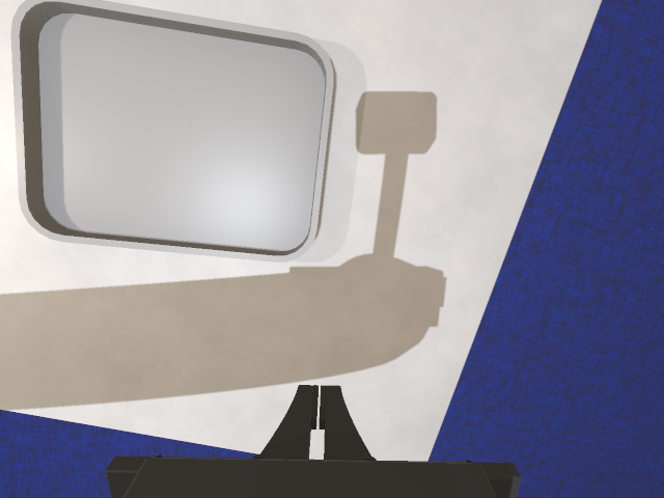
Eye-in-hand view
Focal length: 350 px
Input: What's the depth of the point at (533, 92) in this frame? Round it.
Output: Approximately 29 centimeters
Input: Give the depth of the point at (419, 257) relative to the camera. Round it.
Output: Approximately 31 centimeters
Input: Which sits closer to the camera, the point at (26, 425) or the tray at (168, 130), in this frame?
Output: The tray at (168, 130)
